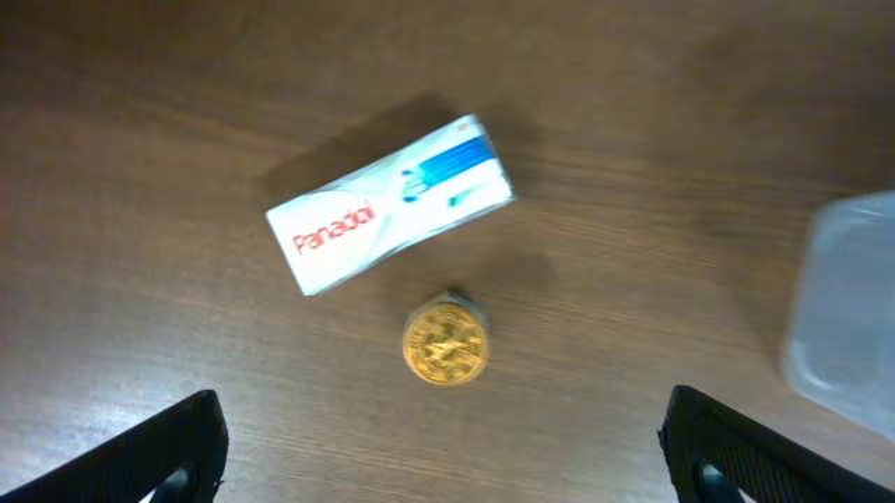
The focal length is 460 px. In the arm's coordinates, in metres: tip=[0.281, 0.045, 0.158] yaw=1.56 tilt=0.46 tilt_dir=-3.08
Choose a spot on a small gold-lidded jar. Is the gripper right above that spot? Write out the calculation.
Small gold-lidded jar: pixel (445, 329)
Where the gripper would land: (457, 325)
Gap right in the image ≈ -0.006 m
Gap up in the image ≈ -0.002 m
Image right, in the arm's axes = (cos(yaw), sin(yaw)) = (cos(1.56), sin(1.56)) = (0.011, 1.000)
Image up, in the arm's axes = (-sin(yaw), cos(yaw)) = (-1.000, 0.011)
Move = gap right * image right + gap up * image up = -0.006 * (0.011, 1.000) + (-0.002) * (-1.000, 0.011) = (0.002, -0.006) m
Target = tip + move = (0.281, 0.045) + (0.002, -0.006) = (0.283, 0.039) m
Length of the move = sqrt(0.002^2 + (-0.006)^2) = 0.006 m
Lined up (within 0.02 m)? 0.006 < 0.02, so yes
